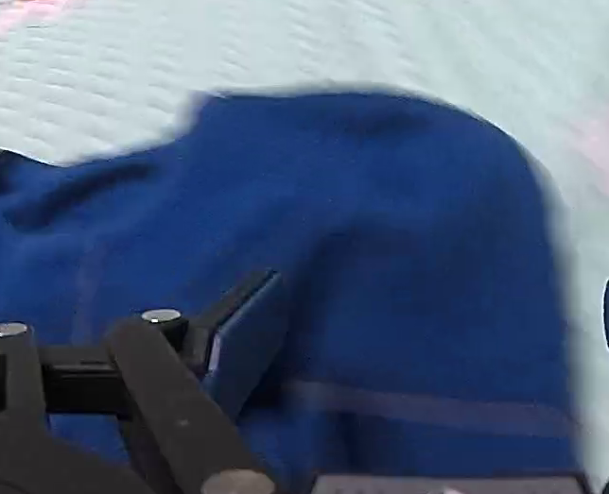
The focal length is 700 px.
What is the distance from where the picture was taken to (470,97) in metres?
0.306

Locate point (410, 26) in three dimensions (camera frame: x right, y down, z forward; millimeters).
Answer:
(56, -119, 366)

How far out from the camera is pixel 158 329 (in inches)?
3.96

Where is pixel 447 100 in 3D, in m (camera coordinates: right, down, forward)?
(0.065, -0.066, 0.310)

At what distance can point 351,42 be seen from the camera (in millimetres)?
376

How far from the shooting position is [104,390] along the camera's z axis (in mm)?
93

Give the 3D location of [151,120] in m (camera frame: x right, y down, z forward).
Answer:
(-0.089, -0.069, 0.393)

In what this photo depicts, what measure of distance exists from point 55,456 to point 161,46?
425 mm

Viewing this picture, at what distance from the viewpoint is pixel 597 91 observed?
0.280 metres

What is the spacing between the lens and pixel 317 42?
388 millimetres

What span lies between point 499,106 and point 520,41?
0.163 feet

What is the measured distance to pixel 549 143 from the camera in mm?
270

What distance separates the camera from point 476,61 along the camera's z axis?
32.3 cm

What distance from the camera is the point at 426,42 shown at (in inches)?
13.81

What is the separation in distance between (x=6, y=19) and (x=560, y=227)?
1.905 ft
